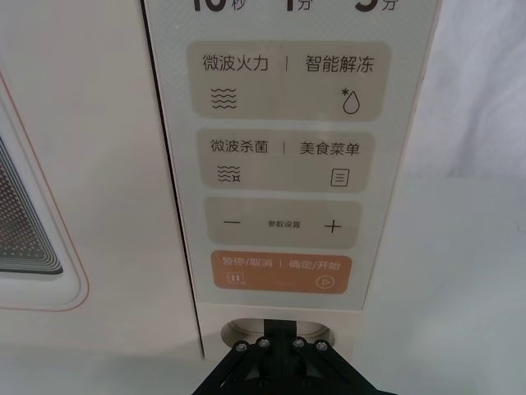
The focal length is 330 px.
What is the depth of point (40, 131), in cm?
11.2
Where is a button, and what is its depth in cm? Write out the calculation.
Location: (307, 224)
Edges: (207, 220), (358, 226)
Size in the image = √((358 − 207)² + (226 − 220)²) = 151 px
Real size ≈ 5.8 cm
Distance = focal length × real size ÷ size in the image = 330 × 5.8 ÷ 151 = 12.7 cm
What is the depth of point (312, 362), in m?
0.129
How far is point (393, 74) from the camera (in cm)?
9.2
